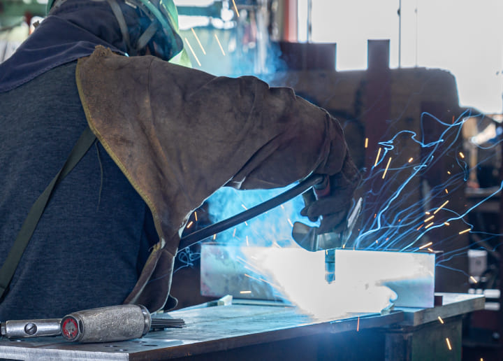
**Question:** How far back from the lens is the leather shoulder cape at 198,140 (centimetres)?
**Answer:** 168.8 centimetres

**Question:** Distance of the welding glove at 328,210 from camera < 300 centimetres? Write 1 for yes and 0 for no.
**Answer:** 1

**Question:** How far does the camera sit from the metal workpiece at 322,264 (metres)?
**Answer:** 2.119 metres

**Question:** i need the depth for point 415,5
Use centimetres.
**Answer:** 268.9 centimetres

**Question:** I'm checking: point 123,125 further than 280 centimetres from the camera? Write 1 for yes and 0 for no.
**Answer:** 0

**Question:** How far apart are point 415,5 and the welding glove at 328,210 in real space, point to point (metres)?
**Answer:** 1.003 metres

